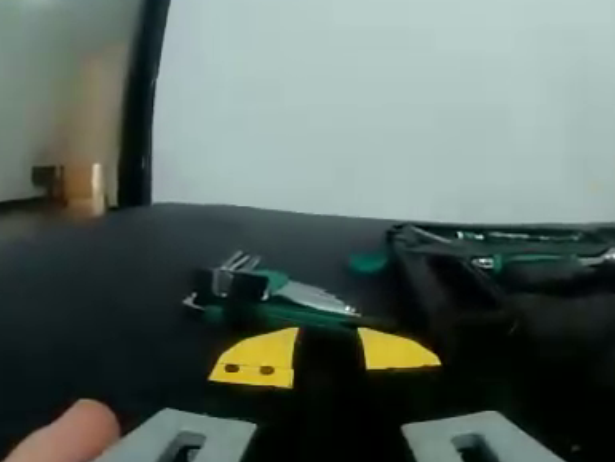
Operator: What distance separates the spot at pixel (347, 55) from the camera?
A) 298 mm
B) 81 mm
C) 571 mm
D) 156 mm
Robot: C
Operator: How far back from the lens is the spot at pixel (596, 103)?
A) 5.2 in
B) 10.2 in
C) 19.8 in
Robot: C
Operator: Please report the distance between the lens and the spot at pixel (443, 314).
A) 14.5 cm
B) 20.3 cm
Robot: A
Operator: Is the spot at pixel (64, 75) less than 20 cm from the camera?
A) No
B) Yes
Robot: A
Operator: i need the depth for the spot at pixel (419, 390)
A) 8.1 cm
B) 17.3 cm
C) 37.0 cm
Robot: A
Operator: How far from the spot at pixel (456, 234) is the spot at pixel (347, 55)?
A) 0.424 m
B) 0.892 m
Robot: A
